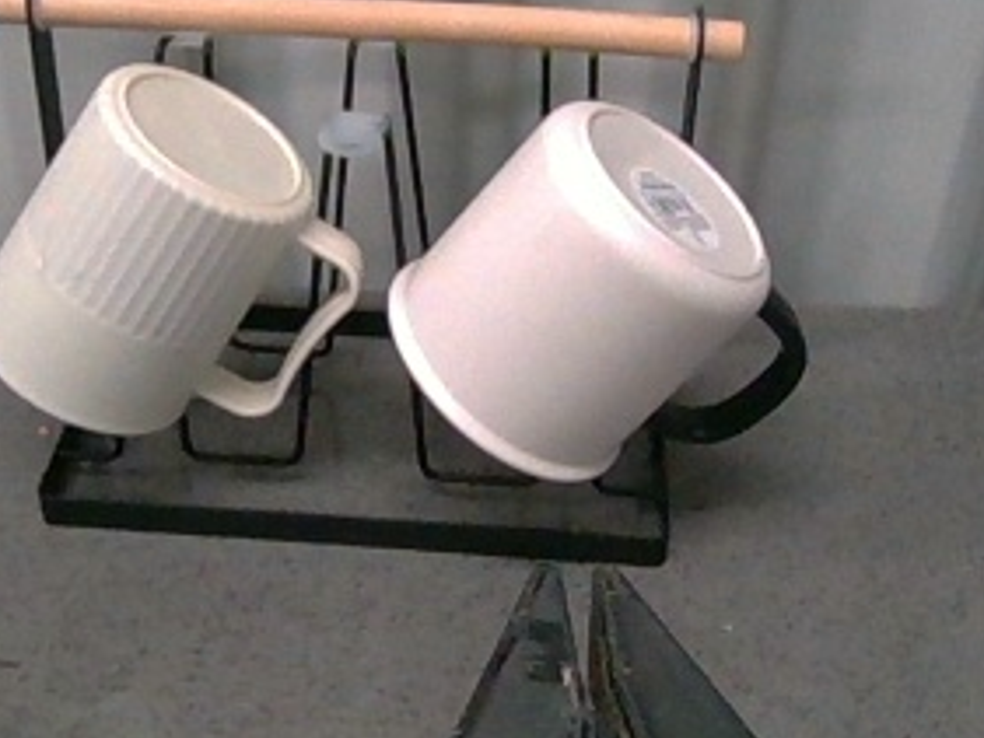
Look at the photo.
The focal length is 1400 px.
In this picture, how far from the camera is the small white cup at (x=600, y=271)? I need it in metres. Just the number.
0.400
Before the grasp: does the small white cup at (x=600, y=271) fit within a 0.06 metres grip aperture?
no
